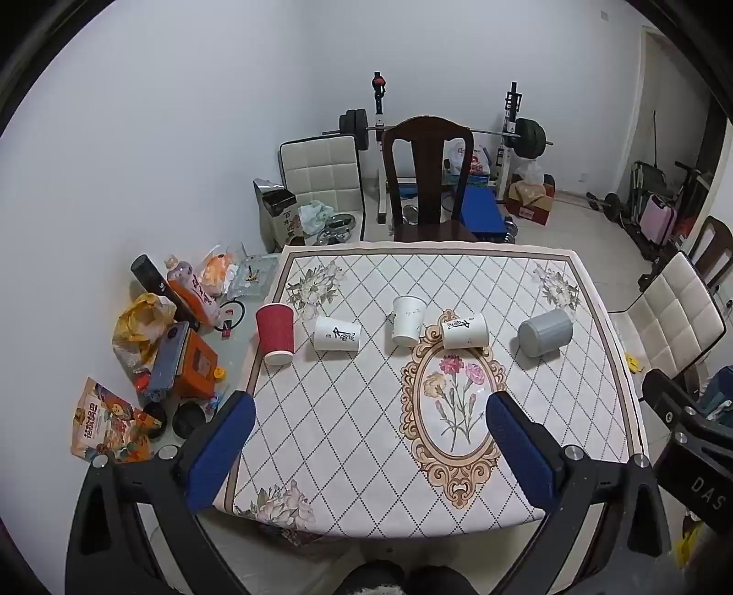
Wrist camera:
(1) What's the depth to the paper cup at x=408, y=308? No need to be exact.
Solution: Somewhere near 54 centimetres.
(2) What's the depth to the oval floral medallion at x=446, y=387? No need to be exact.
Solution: Somewhere near 50 centimetres.
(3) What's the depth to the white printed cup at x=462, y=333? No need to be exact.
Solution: Somewhere near 51 centimetres.
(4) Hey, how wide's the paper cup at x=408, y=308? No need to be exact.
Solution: About 6 centimetres, judging by the image.
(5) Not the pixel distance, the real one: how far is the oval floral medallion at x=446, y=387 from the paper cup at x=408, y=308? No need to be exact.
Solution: Around 17 centimetres.
